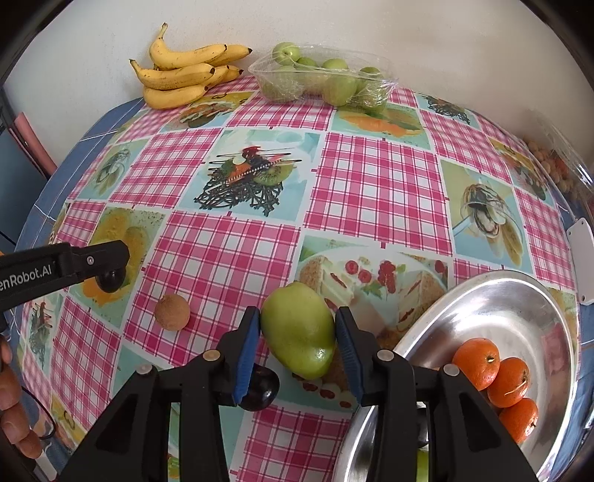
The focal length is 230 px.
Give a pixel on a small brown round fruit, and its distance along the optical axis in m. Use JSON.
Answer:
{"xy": [172, 312], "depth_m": 0.127}

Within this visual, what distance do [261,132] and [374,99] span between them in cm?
14.0

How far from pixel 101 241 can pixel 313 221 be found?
22.8 cm

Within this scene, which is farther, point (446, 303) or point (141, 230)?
point (141, 230)

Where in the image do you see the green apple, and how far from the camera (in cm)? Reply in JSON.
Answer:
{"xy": [301, 337], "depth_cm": 10.6}

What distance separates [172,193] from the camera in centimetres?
19.7

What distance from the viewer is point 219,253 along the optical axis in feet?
0.540

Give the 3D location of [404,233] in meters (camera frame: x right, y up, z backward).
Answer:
(0.084, 0.017, -0.161)

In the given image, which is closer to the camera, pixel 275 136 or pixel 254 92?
pixel 275 136

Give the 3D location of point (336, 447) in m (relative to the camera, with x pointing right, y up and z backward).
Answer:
(0.025, -0.119, -0.102)

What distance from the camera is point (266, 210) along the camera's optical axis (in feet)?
0.584

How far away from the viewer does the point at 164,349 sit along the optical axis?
13.5 cm

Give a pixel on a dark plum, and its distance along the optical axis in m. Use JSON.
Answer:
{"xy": [260, 389], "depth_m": 0.105}

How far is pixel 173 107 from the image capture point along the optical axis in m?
0.292

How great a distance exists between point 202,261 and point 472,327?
20.8cm

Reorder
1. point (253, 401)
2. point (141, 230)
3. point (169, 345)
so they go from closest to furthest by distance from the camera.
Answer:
point (253, 401) → point (169, 345) → point (141, 230)

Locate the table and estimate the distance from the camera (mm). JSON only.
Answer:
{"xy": [375, 193], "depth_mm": 179}

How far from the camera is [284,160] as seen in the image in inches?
7.94

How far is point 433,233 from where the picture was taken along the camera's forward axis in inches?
6.28

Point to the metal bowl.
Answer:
(520, 308)

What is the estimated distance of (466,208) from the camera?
167mm

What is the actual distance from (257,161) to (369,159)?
108 millimetres
